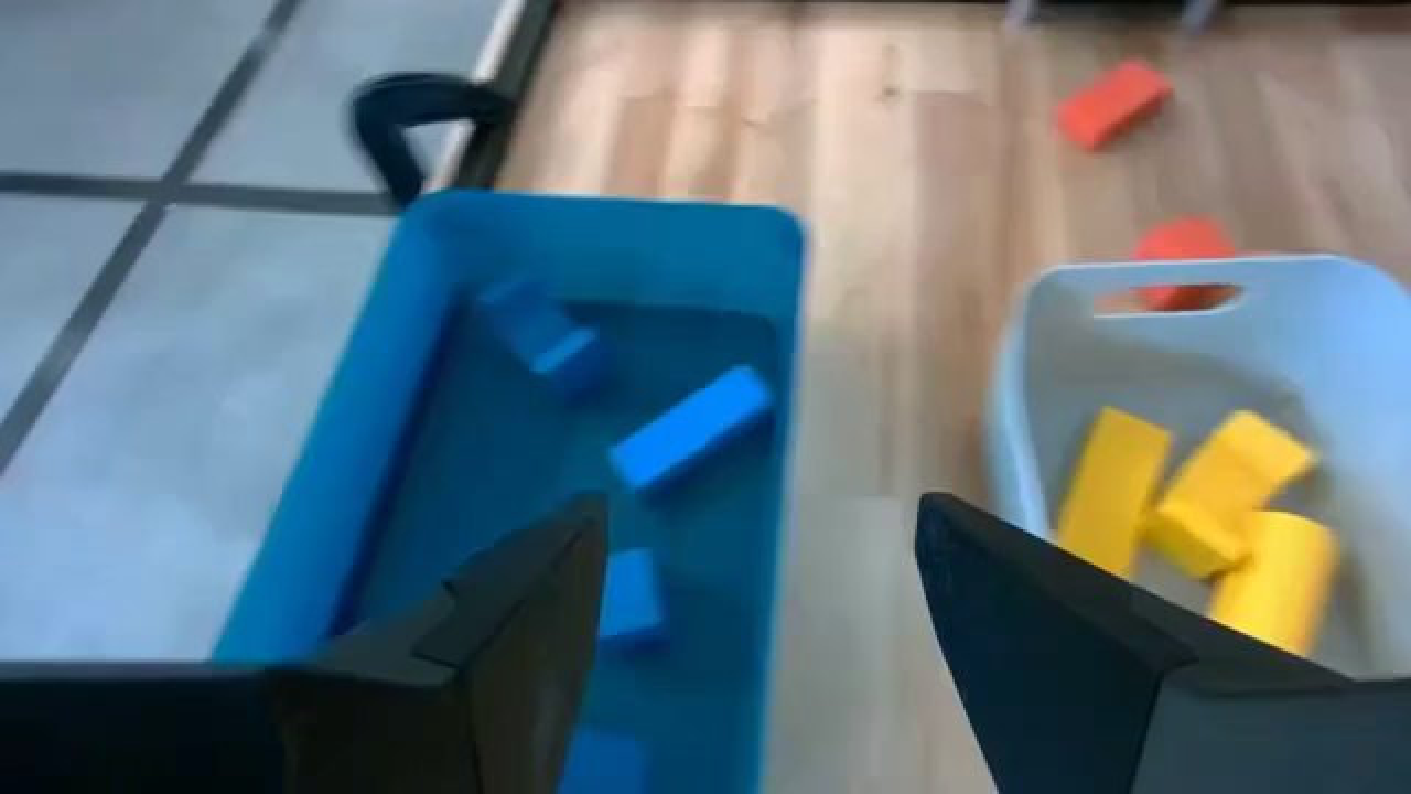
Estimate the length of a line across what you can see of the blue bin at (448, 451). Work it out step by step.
Actual size ~ 19.5 cm
Edges: (300, 462), (778, 505)
Apparent size = sqrt((778 - 300)**2 + (505 - 462)**2) = 480 px
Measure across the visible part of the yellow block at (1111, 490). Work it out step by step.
Actual size ~ 3.0 cm
Edges: (1071, 478), (1147, 502)
Apparent size = sqrt((1147 - 1071)**2 + (502 - 478)**2) = 80 px
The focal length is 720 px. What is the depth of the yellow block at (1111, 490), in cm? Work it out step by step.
Depth = focal length * actual size / apparent size = 720 * 3.0 / 80 = 27.0 cm
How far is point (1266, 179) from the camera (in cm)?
38.3
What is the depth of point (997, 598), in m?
0.082
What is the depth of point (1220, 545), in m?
0.264
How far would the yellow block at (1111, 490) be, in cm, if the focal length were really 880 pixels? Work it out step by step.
Depth = focal length * actual size / apparent size = 880 * 3.0 / 80 = 33.0 cm
